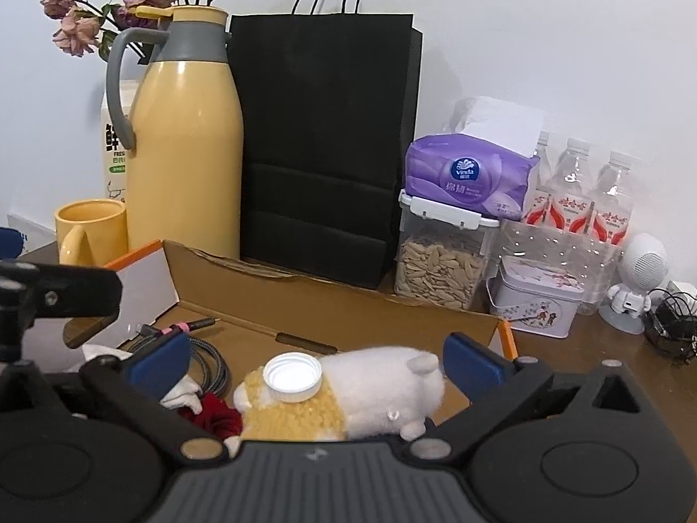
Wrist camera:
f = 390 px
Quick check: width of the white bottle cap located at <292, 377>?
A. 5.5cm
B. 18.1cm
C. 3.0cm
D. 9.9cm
C
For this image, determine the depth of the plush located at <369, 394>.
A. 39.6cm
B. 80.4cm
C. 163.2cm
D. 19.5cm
D
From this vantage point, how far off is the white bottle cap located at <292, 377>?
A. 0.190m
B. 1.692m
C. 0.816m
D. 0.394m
A
